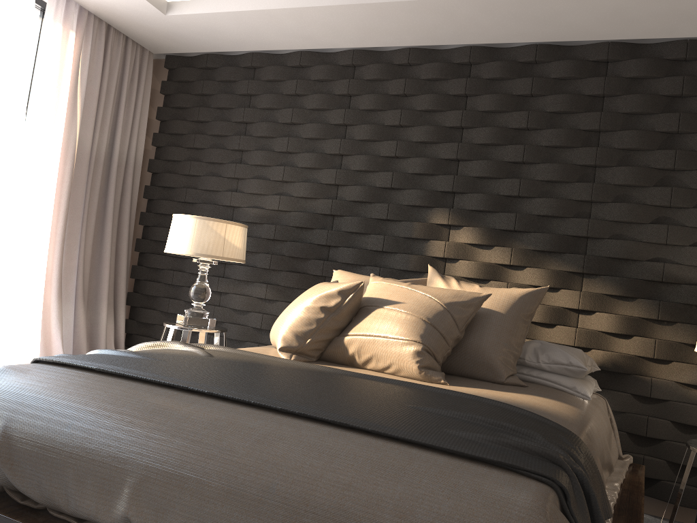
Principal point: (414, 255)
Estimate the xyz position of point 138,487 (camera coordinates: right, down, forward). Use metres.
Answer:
(-0.67, 0.56, 1.45)

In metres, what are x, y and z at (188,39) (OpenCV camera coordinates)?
(-1.57, -1.50, 4.16)

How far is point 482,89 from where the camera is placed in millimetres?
3581

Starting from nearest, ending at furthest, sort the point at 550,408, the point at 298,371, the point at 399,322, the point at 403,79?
the point at 298,371 < the point at 550,408 < the point at 399,322 < the point at 403,79

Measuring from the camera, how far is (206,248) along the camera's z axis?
3376 mm

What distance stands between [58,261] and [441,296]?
8.56 feet

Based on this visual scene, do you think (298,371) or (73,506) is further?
(298,371)

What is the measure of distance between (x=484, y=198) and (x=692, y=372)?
1430mm

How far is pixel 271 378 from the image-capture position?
195cm

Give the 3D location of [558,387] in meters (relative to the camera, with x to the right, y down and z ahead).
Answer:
(0.67, 0.61, 2.78)

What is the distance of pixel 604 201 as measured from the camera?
3.26 m

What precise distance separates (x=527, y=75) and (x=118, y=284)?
3.18m

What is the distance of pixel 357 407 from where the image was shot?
1.70 metres

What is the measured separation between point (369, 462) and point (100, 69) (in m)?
3.70

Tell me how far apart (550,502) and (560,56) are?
2.76m

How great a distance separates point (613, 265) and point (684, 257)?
1.15 feet

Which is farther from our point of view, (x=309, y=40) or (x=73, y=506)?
(x=309, y=40)

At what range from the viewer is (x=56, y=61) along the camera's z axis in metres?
3.74

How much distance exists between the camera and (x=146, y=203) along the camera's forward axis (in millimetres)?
4534

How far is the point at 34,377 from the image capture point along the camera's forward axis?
72.5 inches

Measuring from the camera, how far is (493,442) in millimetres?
1553

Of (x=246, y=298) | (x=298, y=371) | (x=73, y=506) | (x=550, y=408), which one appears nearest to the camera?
(x=73, y=506)

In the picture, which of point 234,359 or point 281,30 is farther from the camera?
point 281,30
